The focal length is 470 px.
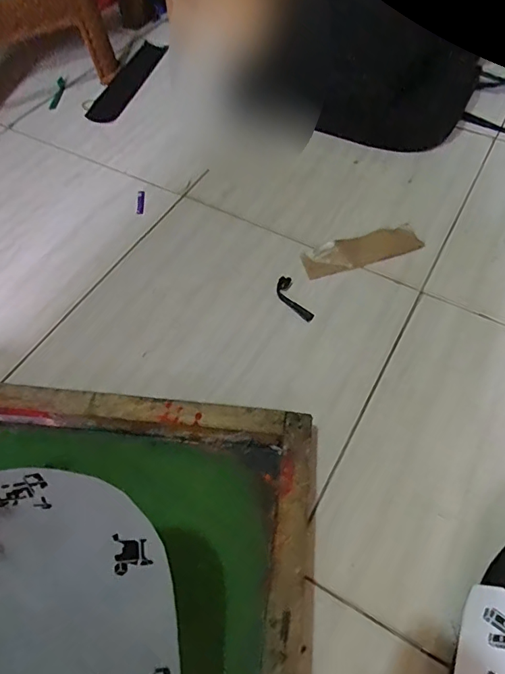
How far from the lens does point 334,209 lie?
2.517 feet

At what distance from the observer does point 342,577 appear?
459 mm

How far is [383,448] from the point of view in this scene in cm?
53.1

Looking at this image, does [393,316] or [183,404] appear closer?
[183,404]

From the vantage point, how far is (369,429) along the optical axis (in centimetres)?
54.6

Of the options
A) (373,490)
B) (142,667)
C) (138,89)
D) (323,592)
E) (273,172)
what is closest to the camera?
(142,667)

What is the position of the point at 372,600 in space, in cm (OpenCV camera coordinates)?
(11.4, 25.0, 44.9)

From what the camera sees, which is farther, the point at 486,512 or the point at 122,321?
the point at 122,321

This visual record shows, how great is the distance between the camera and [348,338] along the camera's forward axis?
618 millimetres

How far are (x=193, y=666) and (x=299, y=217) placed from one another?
0.604 m

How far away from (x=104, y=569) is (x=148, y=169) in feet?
2.234

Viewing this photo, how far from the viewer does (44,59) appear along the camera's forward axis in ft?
3.286

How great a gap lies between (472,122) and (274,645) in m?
0.891

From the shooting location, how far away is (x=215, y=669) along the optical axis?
0.399 m

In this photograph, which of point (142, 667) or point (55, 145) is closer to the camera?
point (142, 667)

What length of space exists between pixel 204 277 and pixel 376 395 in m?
0.288

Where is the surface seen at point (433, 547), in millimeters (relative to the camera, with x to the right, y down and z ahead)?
(180, 210, 473)

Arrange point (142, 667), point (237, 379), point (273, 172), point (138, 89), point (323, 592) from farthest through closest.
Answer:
point (138, 89)
point (273, 172)
point (237, 379)
point (323, 592)
point (142, 667)

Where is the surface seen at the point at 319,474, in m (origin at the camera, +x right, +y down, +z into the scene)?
(0.073, 0.150, 0.517)

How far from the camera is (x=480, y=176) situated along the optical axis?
784mm

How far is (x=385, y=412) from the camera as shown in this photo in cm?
55.6

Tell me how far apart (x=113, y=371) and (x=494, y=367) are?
1.543 ft

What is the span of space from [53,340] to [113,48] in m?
0.735
